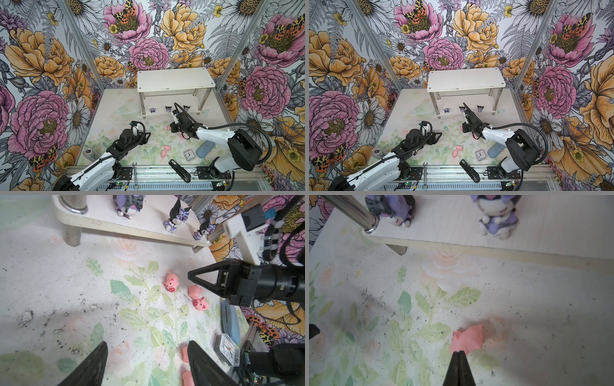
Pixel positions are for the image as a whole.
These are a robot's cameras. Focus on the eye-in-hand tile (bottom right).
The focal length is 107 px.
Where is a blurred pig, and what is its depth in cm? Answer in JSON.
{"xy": [467, 340], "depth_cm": 12.9}
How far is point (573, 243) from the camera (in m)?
0.084
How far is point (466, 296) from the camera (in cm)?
16.9
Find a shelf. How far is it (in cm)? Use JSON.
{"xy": [490, 251], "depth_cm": 10.7}
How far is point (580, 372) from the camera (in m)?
0.113
